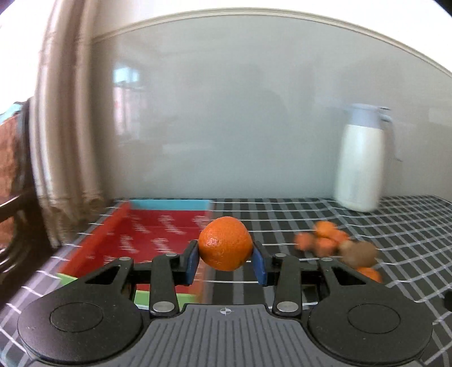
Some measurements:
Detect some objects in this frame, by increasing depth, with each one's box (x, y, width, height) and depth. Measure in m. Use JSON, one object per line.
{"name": "brown round fruit", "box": [339, 241, 39, 27], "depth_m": 0.241}
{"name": "red box", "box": [60, 200, 152, 95], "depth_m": 0.375}
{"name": "white thermos jug", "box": [335, 104, 57, 108], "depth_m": 0.423}

